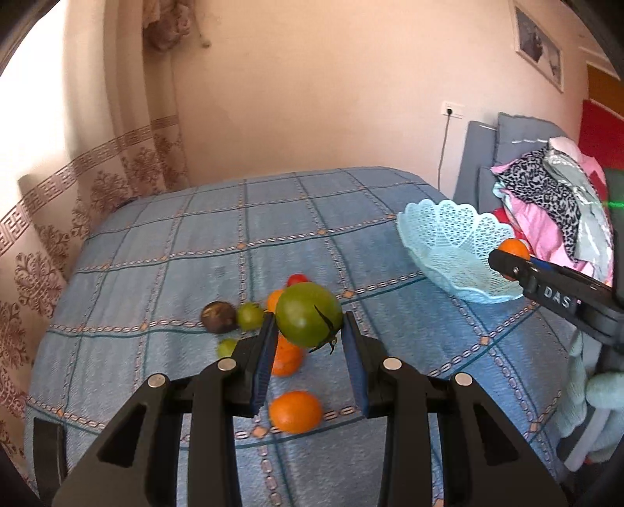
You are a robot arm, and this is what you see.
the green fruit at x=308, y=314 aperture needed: 3 centimeters.
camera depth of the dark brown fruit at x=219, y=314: 23 centimeters.
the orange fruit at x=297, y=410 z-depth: 15 centimeters.
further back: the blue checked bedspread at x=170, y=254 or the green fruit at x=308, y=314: The blue checked bedspread.
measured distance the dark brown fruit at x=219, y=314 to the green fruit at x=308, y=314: 16 centimeters.
